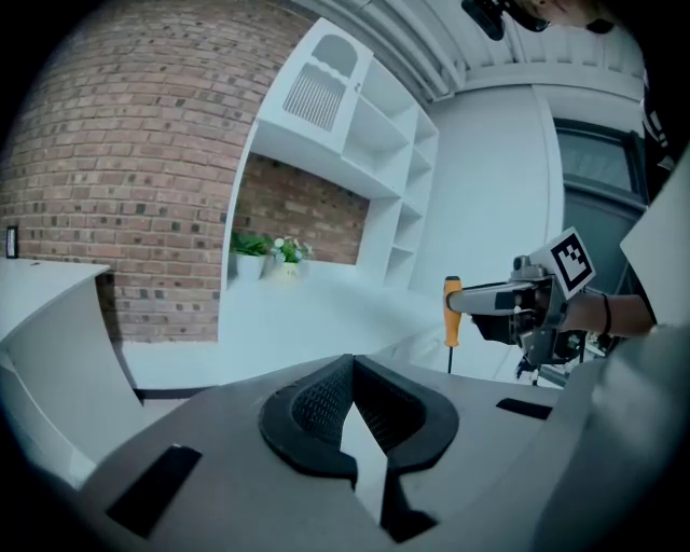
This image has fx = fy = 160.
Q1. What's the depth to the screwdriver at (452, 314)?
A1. 7.5 inches

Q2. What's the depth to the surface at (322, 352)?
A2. 11.2 inches

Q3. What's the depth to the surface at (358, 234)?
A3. 42.1 inches

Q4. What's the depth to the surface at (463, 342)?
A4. 36.2 inches

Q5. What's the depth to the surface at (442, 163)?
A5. 43.8 inches

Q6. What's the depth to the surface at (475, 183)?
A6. 36.7 inches

